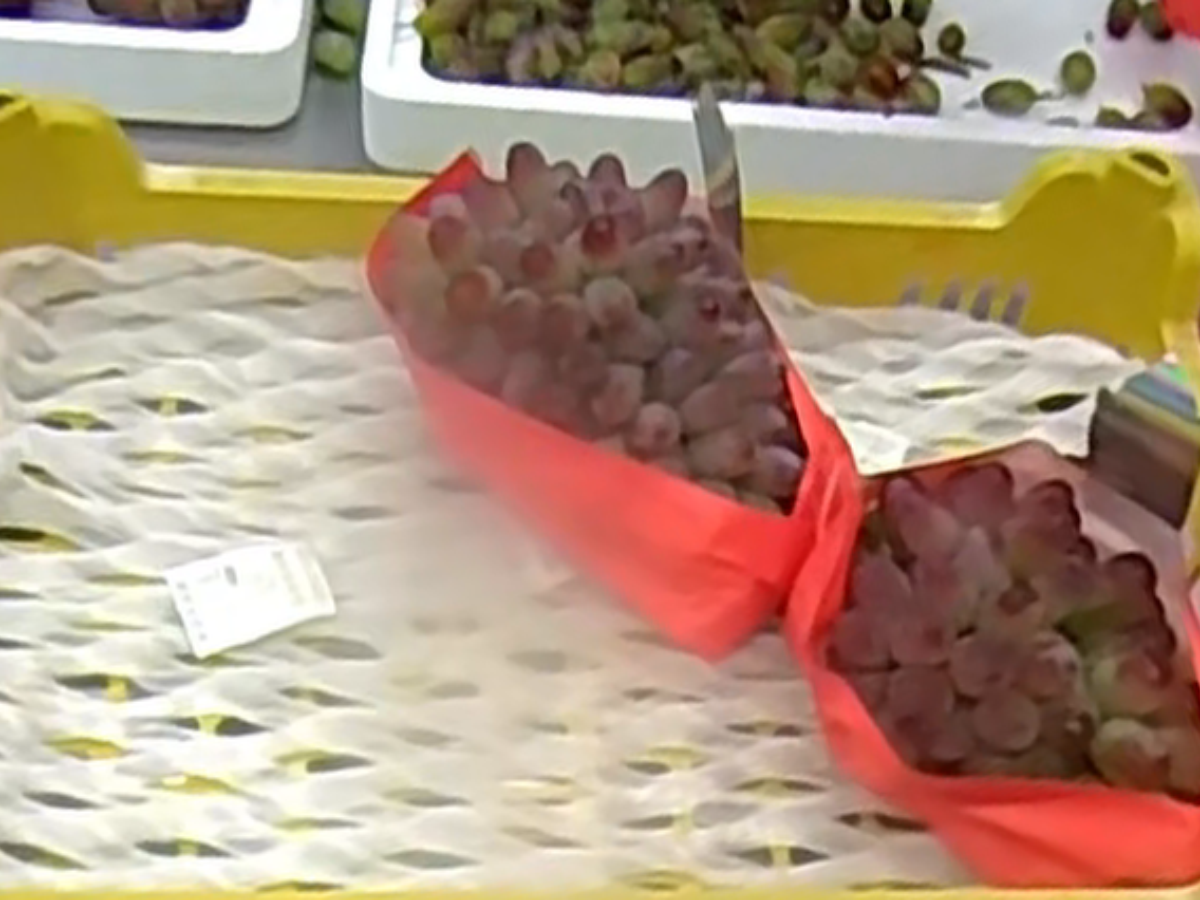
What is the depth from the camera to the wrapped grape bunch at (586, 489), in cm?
58.1
